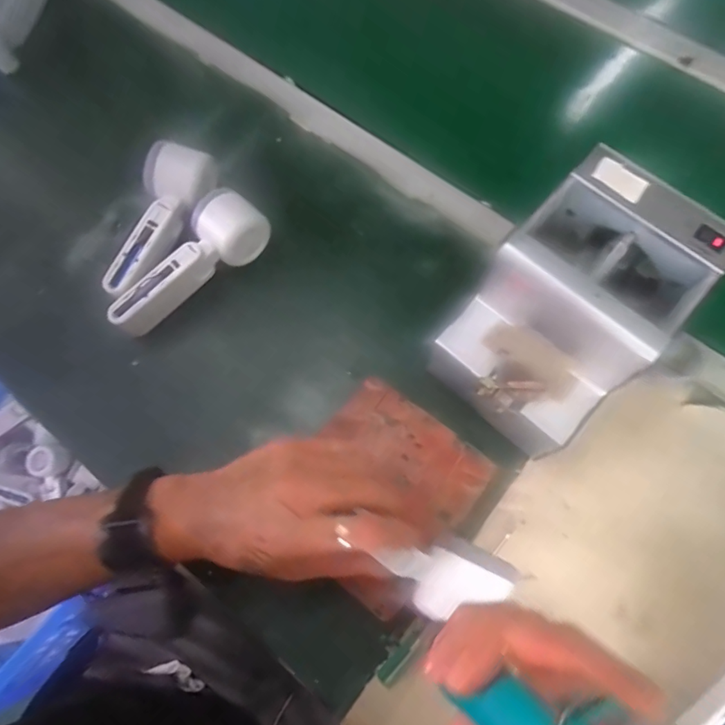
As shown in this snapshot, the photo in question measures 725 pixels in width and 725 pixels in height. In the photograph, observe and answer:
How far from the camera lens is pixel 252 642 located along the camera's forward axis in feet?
1.68

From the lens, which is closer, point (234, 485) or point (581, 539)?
point (234, 485)

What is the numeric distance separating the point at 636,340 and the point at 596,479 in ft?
0.47

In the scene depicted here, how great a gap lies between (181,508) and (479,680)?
21.6 cm

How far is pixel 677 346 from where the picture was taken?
433 mm

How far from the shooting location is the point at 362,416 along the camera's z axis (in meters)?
0.40

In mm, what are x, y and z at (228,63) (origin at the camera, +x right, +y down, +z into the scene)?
(-149, -333, 549)

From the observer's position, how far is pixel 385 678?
0.36 m

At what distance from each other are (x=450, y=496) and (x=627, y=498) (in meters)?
0.17

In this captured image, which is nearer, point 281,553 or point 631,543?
point 281,553

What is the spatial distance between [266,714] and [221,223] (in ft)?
1.51

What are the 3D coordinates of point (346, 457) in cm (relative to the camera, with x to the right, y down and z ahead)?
(-1.1, 6.5, 33.6)

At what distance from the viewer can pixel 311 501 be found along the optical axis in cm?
29.4

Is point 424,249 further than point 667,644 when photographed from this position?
Yes

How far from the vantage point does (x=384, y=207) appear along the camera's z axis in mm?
500

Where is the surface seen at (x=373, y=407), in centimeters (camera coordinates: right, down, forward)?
(0.9, 3.7, 40.1)

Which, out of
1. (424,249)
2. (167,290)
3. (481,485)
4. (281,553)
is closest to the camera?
(281,553)

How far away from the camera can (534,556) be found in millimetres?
400

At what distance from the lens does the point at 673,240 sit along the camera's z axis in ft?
1.09

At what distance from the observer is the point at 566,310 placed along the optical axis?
354 mm

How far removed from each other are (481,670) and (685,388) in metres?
0.35

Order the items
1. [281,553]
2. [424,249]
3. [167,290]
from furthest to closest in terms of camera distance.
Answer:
[424,249] > [167,290] > [281,553]

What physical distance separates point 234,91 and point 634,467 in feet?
1.85
